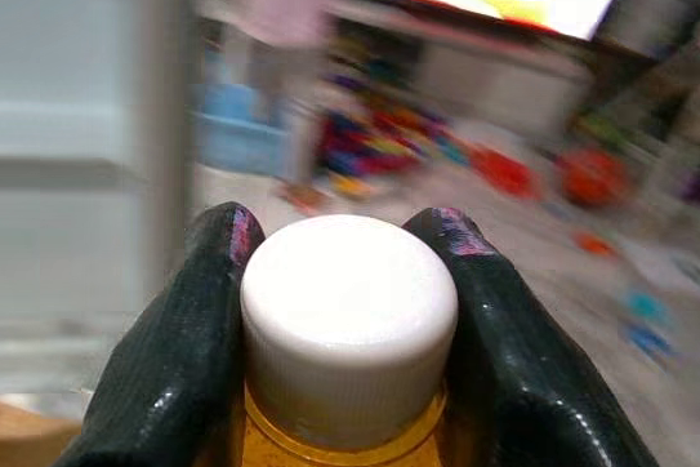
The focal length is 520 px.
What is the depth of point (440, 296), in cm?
6.7
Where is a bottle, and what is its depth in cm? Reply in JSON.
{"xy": [344, 439], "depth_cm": 6.8}
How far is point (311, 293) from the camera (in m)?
0.067
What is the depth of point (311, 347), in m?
0.061
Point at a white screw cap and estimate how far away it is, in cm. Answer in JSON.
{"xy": [348, 310], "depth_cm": 6.4}
